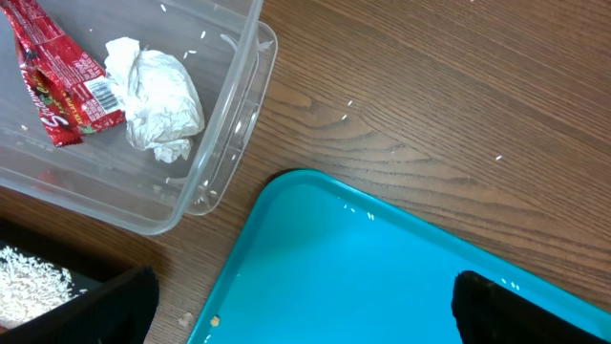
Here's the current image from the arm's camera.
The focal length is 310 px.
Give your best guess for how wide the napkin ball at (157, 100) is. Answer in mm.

59 mm.

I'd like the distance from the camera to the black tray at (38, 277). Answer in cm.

29.0 cm.

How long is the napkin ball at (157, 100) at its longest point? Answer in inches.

4.1 in.

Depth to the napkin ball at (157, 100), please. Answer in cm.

25.2 cm.

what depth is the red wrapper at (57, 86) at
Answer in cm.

23.2 cm.

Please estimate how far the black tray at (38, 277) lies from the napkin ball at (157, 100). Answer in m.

0.209 m.

